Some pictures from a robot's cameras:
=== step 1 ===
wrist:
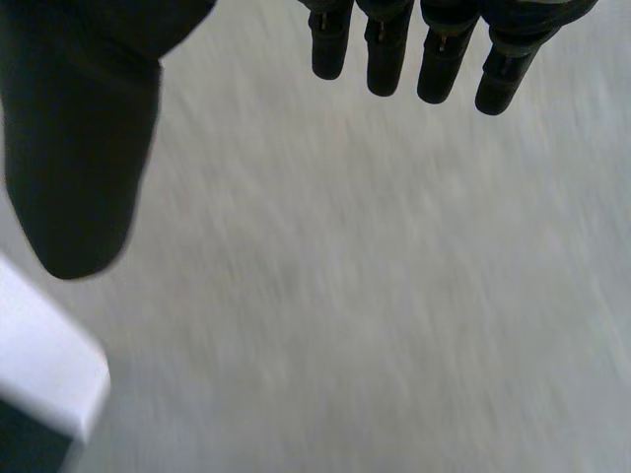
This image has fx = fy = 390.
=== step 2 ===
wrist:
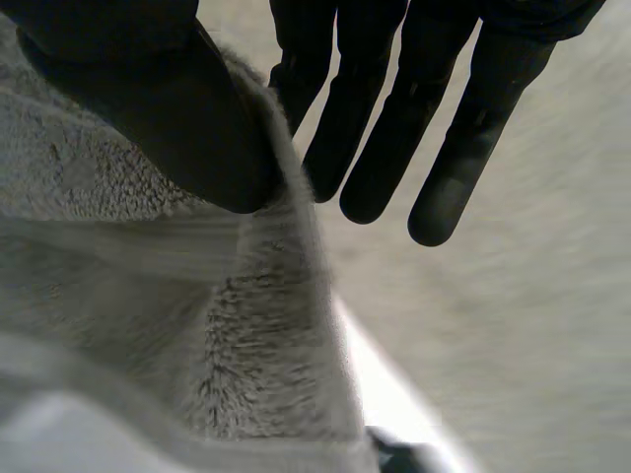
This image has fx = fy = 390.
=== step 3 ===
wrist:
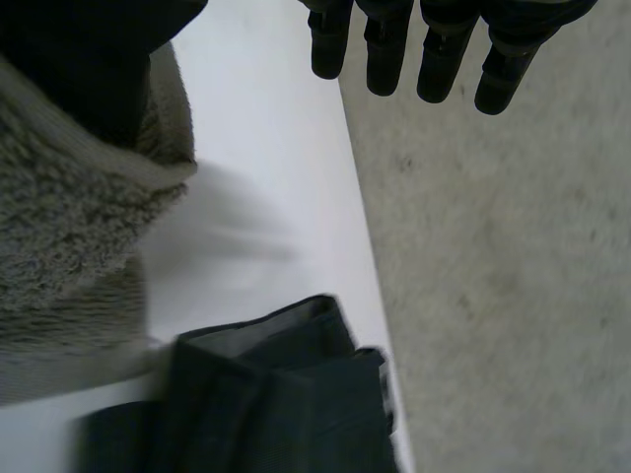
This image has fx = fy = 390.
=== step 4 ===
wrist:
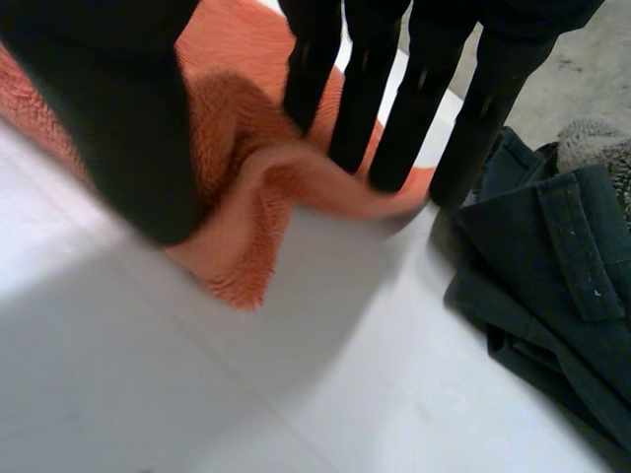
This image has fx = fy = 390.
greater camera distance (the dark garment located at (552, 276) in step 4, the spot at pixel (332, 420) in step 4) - the dark garment located at (552, 276) in step 4
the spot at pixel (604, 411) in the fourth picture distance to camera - 5.9 in
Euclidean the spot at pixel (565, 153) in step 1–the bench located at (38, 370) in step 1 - 31.3 in
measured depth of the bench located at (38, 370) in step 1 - 16.5 in
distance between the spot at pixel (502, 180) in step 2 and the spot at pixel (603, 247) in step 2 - 6.5 in
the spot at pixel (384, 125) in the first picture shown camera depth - 22.0 in
